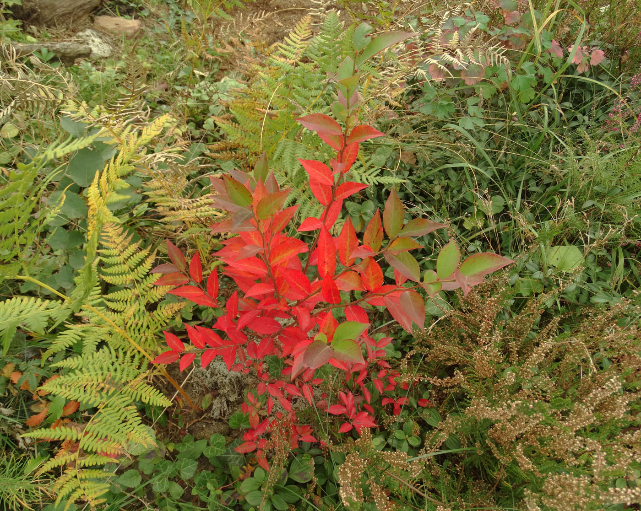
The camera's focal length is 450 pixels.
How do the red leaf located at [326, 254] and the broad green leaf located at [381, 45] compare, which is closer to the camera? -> The broad green leaf
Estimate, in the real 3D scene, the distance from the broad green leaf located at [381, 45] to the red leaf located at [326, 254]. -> 9.3 in
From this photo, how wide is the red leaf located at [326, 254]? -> 0.8 in
